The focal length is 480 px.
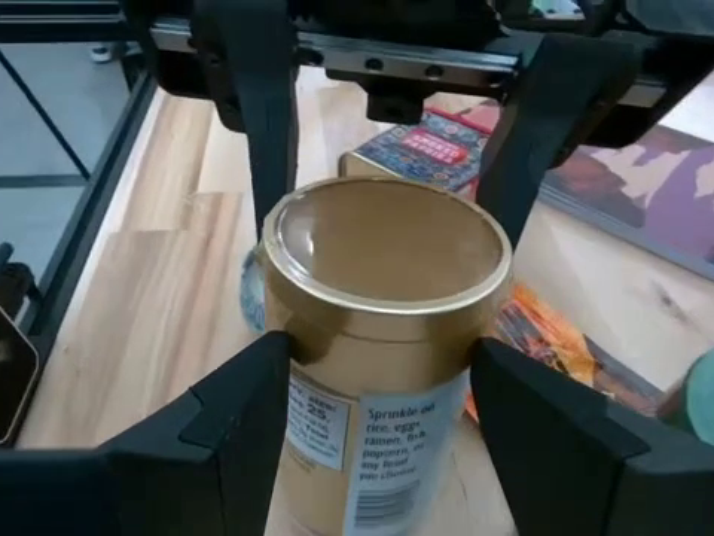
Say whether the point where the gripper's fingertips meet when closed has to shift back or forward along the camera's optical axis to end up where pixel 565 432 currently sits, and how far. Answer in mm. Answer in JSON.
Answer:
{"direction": "back", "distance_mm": 38}

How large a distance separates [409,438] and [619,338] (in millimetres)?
174

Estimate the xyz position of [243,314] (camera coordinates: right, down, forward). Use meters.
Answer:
(-0.052, 0.021, 0.216)

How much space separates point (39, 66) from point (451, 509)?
2616 millimetres

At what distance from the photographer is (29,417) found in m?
0.191

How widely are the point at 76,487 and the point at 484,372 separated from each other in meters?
0.080

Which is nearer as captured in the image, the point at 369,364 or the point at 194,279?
the point at 369,364

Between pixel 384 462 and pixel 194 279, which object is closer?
pixel 384 462

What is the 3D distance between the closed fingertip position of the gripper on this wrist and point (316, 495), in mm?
48

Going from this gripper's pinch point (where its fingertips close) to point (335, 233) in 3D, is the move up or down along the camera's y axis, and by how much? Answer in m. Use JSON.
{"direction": "up", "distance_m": 0.027}

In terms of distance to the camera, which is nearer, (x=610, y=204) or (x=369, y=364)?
(x=369, y=364)

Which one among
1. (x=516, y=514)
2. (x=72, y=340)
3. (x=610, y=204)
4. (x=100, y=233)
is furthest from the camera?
(x=610, y=204)

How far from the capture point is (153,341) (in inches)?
8.74

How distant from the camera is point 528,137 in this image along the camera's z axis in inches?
5.43

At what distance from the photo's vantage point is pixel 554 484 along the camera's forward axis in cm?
7.5

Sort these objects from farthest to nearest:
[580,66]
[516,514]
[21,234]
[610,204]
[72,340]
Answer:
1. [21,234]
2. [610,204]
3. [72,340]
4. [580,66]
5. [516,514]

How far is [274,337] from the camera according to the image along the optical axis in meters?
0.098

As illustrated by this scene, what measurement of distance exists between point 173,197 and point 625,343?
269 millimetres

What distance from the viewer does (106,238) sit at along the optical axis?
27.2cm

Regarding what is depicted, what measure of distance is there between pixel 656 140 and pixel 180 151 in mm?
355

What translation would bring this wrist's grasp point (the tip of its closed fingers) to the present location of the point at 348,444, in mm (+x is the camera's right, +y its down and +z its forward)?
(-8, 21, 1)

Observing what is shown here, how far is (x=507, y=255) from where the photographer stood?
0.347ft

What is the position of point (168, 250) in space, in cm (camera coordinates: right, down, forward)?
(-10.7, -1.0, 26.7)

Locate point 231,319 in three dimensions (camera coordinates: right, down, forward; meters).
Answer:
(-0.062, 0.025, 0.235)

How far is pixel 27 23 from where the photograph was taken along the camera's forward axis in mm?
458

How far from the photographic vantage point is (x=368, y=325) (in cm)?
9.1

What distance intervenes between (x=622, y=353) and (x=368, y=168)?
0.508 ft
